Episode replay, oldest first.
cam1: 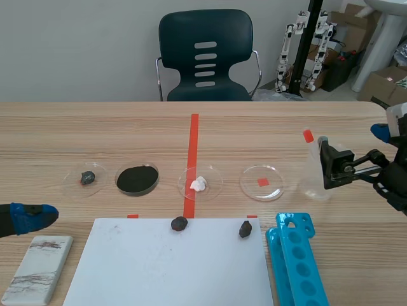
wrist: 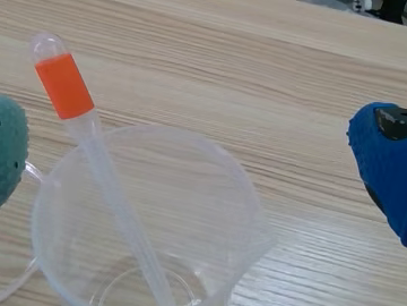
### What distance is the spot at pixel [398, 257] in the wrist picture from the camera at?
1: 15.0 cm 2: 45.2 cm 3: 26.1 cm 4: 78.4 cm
3: 26.1 cm

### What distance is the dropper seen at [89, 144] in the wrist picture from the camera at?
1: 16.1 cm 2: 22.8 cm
1: 16.1 cm

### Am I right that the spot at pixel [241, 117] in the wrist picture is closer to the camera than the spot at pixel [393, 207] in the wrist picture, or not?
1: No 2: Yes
1: No

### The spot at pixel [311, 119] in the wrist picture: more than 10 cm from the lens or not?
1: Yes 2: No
1: Yes

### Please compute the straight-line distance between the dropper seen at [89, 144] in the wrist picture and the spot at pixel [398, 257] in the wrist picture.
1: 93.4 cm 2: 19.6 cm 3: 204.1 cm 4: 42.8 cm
2: 19.6 cm

